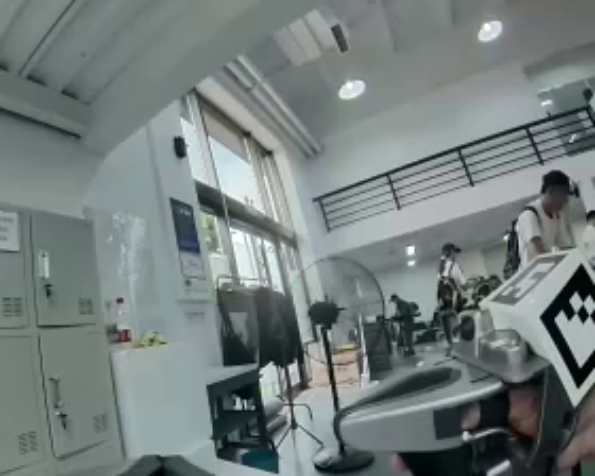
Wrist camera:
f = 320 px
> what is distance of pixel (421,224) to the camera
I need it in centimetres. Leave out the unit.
655.8
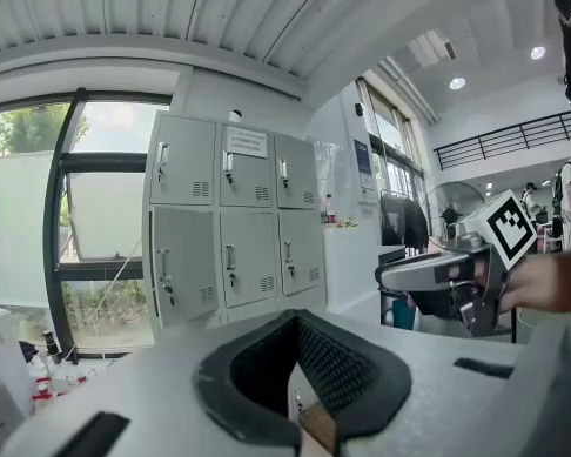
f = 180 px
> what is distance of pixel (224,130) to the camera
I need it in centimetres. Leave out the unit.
79.7
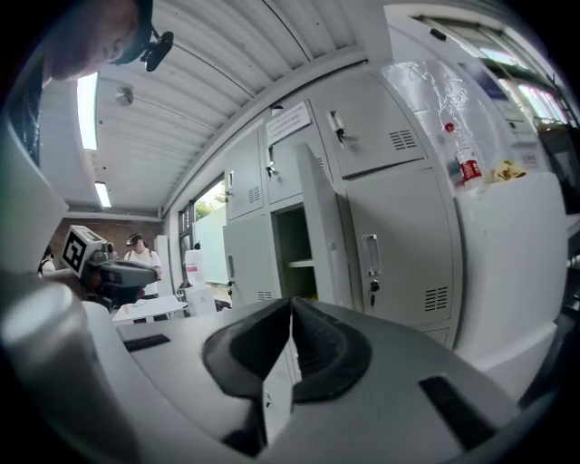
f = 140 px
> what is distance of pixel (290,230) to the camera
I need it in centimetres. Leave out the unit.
59.2
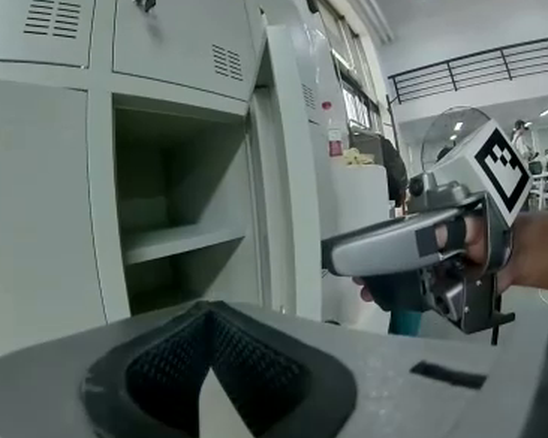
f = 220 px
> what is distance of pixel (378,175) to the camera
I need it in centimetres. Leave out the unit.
90.0
